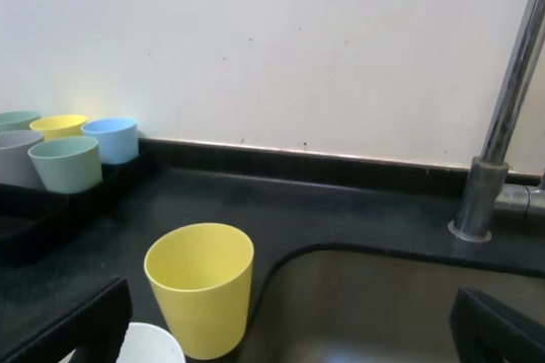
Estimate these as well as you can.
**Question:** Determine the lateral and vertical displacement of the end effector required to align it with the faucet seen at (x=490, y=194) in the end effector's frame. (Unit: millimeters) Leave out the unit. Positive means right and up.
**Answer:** (206, -102)

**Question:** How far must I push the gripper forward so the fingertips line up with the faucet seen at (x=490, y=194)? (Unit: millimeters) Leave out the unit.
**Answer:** 239

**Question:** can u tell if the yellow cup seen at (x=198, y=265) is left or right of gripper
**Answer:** left

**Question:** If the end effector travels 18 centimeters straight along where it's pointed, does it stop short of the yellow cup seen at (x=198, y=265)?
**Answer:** nope

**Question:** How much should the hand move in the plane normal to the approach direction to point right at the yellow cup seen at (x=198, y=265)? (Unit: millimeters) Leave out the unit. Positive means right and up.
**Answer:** (-80, -110)

